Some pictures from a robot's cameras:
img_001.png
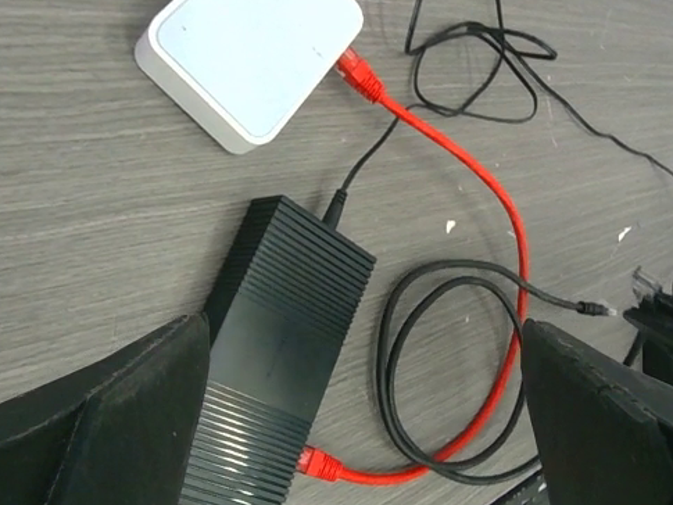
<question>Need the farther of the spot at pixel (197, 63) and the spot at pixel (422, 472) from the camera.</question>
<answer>the spot at pixel (422, 472)</answer>
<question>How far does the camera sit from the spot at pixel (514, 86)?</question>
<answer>roughly 43.5 cm</answer>
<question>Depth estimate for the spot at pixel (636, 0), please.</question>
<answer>roughly 56.1 cm</answer>
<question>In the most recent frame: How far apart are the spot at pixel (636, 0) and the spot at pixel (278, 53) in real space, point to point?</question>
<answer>roughly 45.1 cm</answer>
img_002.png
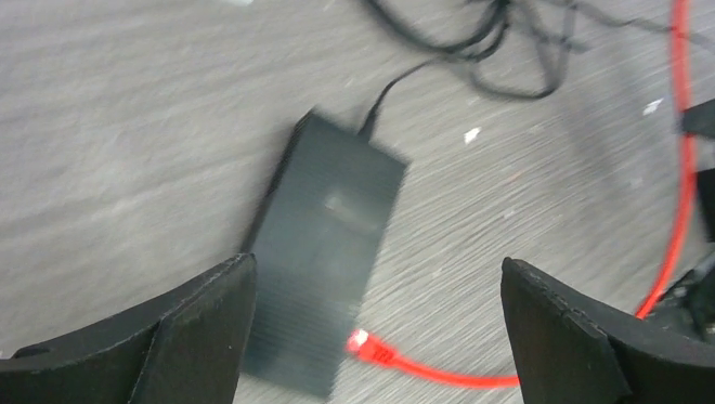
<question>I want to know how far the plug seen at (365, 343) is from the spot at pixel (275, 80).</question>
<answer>roughly 16.0 cm</answer>
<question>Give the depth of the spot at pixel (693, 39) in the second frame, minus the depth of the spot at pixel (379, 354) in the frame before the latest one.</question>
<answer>14.9 cm</answer>
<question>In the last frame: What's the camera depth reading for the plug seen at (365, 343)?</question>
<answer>roughly 26.0 cm</answer>
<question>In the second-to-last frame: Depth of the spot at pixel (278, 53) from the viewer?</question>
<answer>roughly 27.9 cm</answer>
